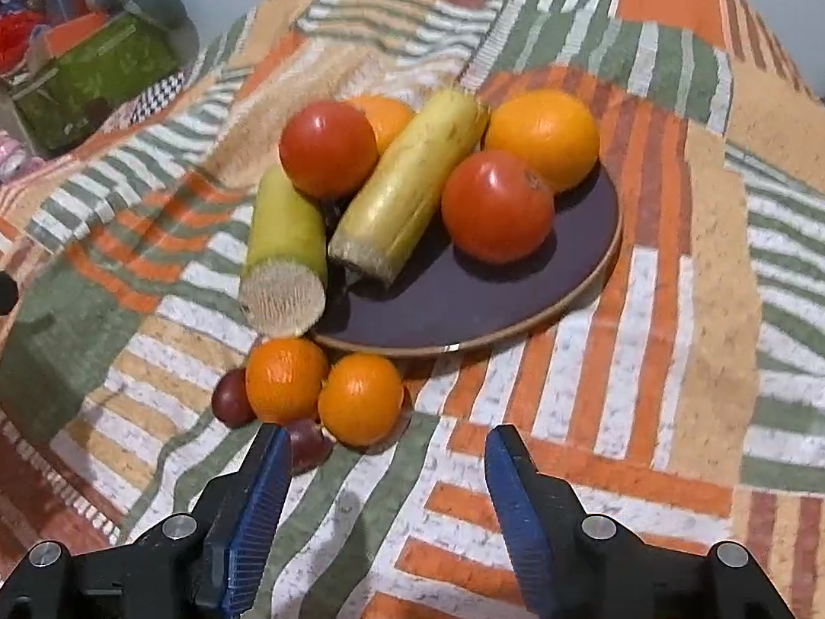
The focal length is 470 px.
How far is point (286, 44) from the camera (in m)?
0.375
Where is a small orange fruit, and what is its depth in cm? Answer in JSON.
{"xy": [362, 397], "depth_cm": 16.0}
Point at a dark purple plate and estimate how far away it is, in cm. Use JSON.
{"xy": [451, 301], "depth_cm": 20.3}
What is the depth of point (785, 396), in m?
0.134
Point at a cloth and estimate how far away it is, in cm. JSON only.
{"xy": [747, 383], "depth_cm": 14.0}
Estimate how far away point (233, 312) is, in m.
0.231
